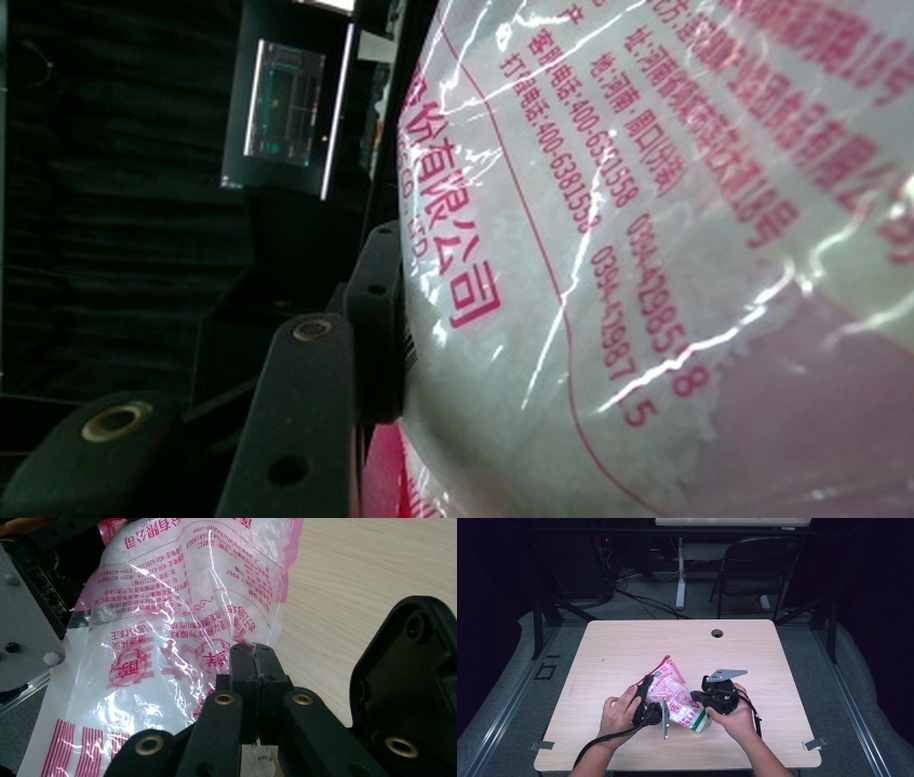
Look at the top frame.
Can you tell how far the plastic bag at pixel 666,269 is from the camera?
64 mm
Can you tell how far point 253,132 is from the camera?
1508 mm
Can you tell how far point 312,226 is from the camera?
1638 mm
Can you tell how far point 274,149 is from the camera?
1525 mm
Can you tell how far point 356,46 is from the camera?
1451 mm
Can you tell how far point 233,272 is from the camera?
1888 mm
